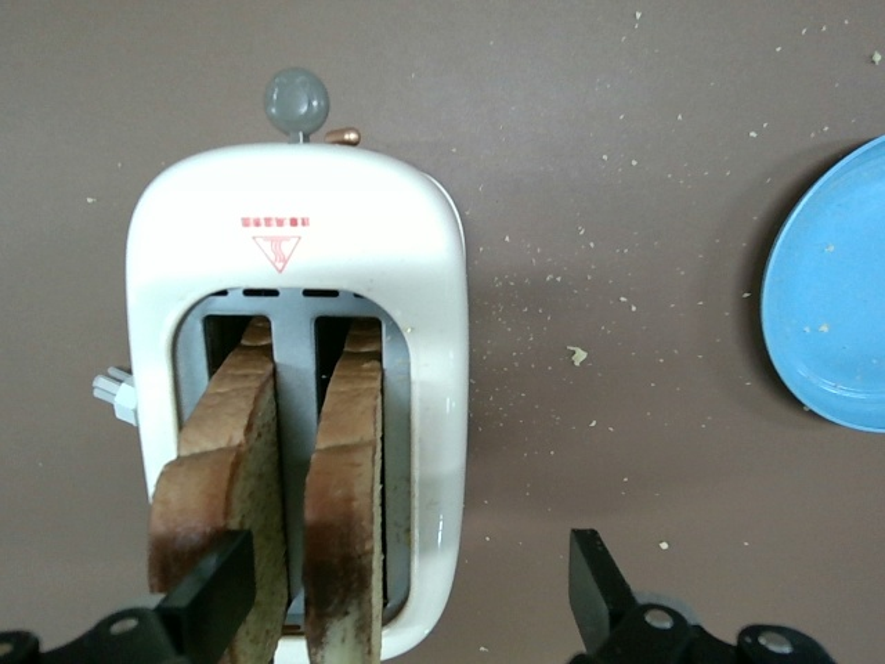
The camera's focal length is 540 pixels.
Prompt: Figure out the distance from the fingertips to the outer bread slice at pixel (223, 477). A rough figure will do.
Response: ~6 cm

